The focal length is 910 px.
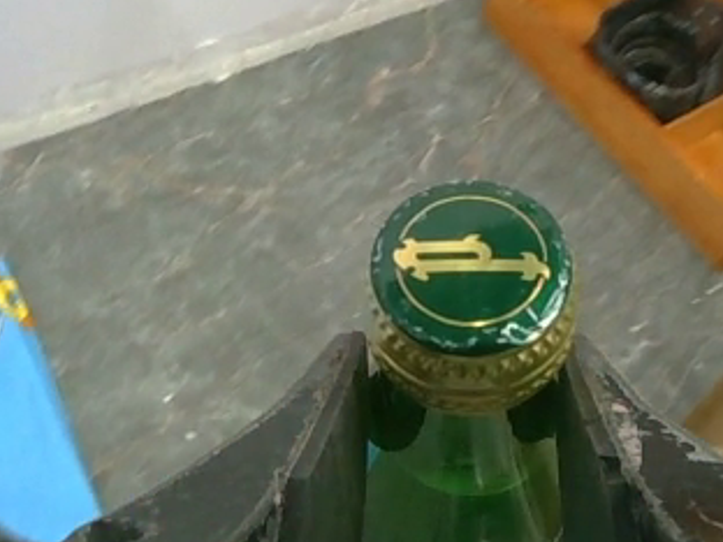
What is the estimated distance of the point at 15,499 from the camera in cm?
44.8

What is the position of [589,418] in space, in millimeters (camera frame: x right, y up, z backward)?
(27, -17, -104)

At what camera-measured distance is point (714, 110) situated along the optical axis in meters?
0.571

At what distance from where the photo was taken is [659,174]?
0.558 m

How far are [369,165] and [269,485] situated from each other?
1.623 feet

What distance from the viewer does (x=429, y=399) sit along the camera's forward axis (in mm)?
117

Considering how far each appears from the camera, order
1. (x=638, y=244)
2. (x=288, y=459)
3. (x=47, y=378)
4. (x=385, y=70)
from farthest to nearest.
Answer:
(x=385, y=70)
(x=638, y=244)
(x=47, y=378)
(x=288, y=459)

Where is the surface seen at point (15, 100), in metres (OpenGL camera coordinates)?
(-0.201, 0.100, -0.554)

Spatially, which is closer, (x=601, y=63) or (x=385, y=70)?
(x=601, y=63)

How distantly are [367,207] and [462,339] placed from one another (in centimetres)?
45.6

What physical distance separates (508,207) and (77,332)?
1.409 feet

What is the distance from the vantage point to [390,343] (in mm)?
111

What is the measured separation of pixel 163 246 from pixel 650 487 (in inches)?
18.65

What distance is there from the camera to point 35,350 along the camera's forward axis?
1.608 feet

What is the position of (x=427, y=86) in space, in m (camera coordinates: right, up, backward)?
(0.046, 0.126, -0.615)

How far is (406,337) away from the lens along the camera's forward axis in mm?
107

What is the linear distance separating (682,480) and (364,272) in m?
0.452

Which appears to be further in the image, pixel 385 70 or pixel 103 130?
pixel 385 70

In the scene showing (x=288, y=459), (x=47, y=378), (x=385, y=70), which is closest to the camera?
(x=288, y=459)

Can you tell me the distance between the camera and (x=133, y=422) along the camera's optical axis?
479mm

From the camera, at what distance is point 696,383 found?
0.508 meters

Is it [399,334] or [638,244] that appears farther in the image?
[638,244]
